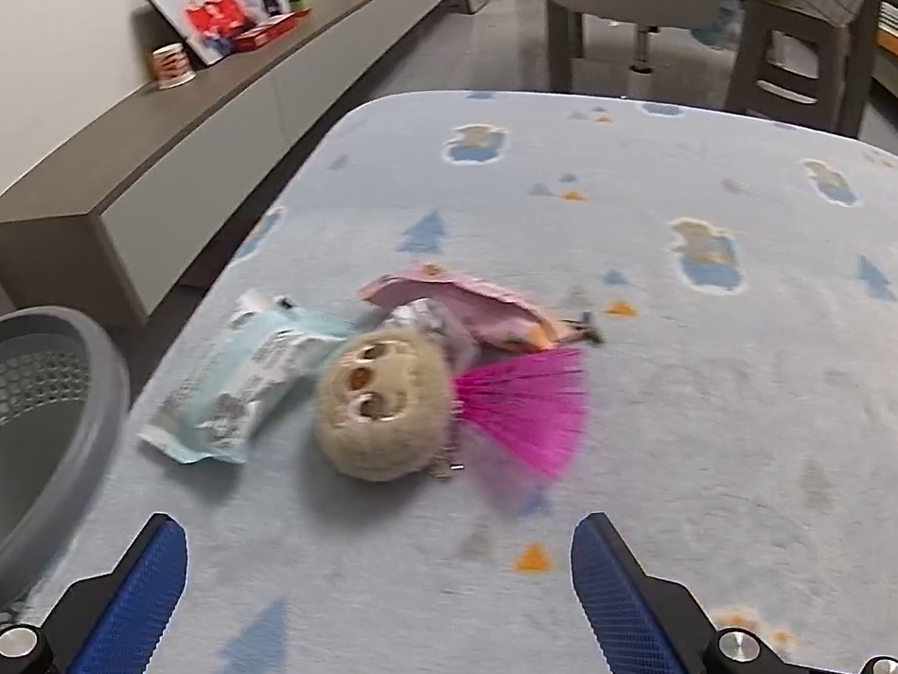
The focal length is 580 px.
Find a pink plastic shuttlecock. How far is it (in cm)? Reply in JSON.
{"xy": [525, 402], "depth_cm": 25.6}
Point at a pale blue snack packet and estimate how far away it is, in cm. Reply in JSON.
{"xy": [272, 343], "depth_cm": 29.6}
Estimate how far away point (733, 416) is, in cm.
26.4
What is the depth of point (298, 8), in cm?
129.4
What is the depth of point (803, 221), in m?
0.367
